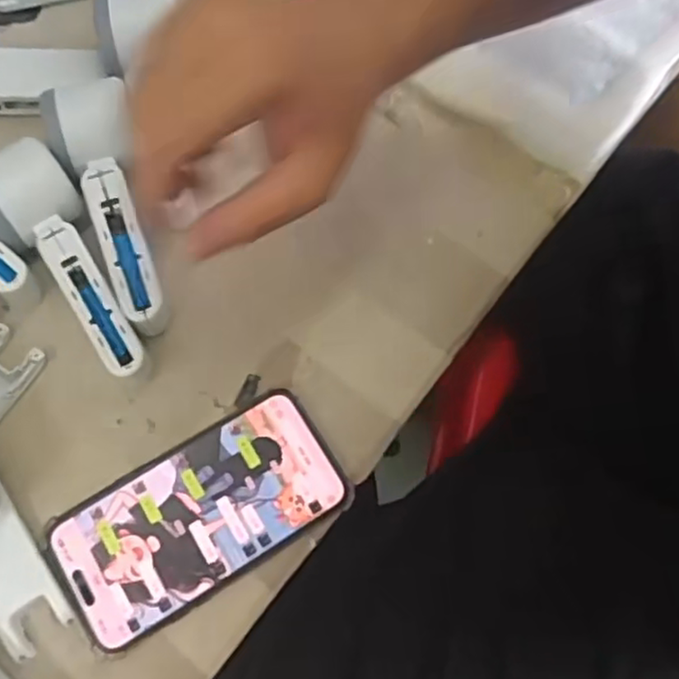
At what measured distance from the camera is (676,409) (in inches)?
17.49

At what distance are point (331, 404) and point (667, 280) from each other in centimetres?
22.9

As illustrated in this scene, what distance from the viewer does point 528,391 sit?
0.465 metres

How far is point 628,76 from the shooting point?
0.493 meters

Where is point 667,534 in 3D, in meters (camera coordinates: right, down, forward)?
(0.196, 0.118, 0.437)

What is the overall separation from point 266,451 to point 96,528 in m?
0.103

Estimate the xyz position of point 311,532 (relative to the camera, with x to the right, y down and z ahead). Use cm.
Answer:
(-1.9, 10.8, 38.0)

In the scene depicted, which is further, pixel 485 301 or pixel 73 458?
pixel 485 301

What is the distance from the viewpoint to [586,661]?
42.3 cm

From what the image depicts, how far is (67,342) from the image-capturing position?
390mm

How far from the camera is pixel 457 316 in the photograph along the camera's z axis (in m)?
0.428

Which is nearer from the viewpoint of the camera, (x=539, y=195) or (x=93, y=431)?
(x=93, y=431)

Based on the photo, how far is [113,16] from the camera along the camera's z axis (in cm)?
39.1

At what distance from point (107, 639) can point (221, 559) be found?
0.071m

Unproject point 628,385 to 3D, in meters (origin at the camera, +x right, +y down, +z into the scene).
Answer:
(0.182, 0.028, 0.453)

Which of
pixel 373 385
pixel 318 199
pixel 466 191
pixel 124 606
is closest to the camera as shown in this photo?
pixel 318 199

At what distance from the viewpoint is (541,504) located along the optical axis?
0.455m

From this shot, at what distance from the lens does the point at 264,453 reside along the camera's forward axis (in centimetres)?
37.9

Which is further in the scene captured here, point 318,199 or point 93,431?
point 93,431

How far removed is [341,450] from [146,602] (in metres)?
0.137

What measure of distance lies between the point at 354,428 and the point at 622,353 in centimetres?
18.7

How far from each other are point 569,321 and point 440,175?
0.427ft

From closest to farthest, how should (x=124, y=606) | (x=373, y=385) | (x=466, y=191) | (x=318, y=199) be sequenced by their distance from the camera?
(x=318, y=199) < (x=124, y=606) < (x=373, y=385) < (x=466, y=191)
